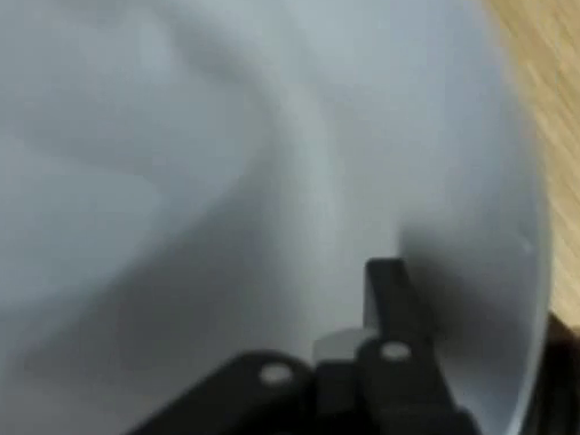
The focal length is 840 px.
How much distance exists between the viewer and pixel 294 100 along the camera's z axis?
7.06 inches

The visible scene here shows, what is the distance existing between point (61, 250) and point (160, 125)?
38mm

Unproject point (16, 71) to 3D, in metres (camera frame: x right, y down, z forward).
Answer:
(-0.059, -0.031, 0.180)

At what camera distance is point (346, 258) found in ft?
0.61

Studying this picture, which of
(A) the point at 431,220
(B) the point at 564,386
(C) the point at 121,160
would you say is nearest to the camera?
(B) the point at 564,386

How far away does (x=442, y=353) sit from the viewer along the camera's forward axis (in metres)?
0.12

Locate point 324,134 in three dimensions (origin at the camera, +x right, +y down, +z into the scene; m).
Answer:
(0.007, -0.018, 0.180)

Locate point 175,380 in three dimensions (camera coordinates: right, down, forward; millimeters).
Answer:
(-27, 39, 200)

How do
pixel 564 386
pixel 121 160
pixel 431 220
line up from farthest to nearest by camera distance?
pixel 121 160 → pixel 431 220 → pixel 564 386

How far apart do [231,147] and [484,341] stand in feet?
0.25

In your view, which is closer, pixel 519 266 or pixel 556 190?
pixel 519 266

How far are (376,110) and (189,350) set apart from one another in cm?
7.6

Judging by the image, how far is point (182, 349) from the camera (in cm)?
20.0

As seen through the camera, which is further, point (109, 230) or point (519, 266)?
point (109, 230)

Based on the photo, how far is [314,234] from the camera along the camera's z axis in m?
0.19

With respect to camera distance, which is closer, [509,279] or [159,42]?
[509,279]

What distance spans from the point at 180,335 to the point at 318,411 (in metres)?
0.09

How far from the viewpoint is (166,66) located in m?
0.18

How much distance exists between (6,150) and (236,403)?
10.1cm

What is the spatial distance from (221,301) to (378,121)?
6.0 centimetres

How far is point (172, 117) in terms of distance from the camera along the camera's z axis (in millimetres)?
185

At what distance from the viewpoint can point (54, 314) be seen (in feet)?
0.65

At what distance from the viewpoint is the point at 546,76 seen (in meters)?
0.18
